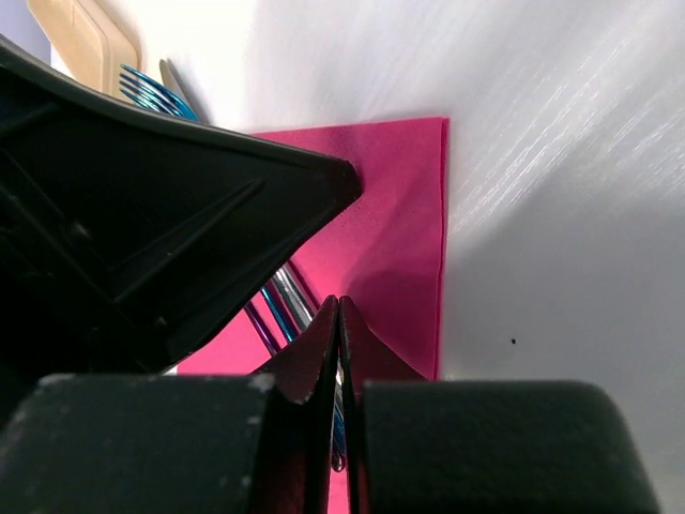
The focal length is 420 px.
How far from the camera would you say point (15,239) is in inches?
Answer:
3.1 inches
Q: distance between point (560,285) and point (651,137) in inches?
Answer:
1.4 inches
please estimate depth for point (560,285)
[inches]
Answer:
3.9 inches
how far away is point (329,351) from the camera in this shot
[inches]
Answer:
3.8 inches
How far is it from point (15,239) over to point (597,315) in inches?
Answer:
4.8 inches
Depth of point (651,137) from the viewer in inches?
Answer:
3.2 inches
Is point (191,142) in excess of 7.2 inches from the lens?
Answer:
nope
Checking: how far is point (597,315) from my camera right now in inches?
Answer:
3.7 inches
